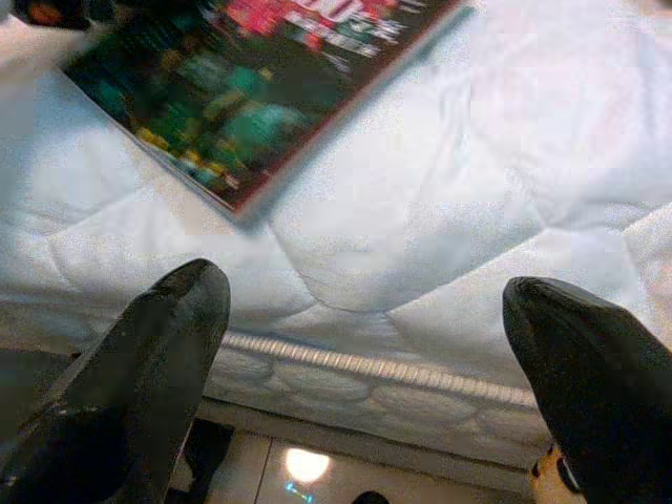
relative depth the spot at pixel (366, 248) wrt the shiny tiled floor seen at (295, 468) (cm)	-48
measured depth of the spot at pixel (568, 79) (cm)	22
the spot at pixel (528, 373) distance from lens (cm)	9
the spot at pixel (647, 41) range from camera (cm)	22
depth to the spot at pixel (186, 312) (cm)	8
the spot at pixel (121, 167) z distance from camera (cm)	22
